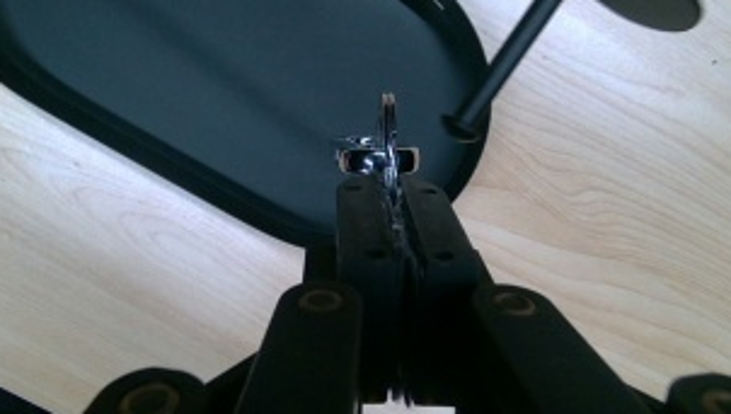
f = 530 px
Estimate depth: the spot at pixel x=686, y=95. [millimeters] 299 mm
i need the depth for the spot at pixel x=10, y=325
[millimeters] 311 mm
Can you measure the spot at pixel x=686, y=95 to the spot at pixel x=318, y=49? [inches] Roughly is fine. 8 in
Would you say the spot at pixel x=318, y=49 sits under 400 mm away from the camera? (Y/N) Y
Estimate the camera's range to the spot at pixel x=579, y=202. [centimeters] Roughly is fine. 31 cm
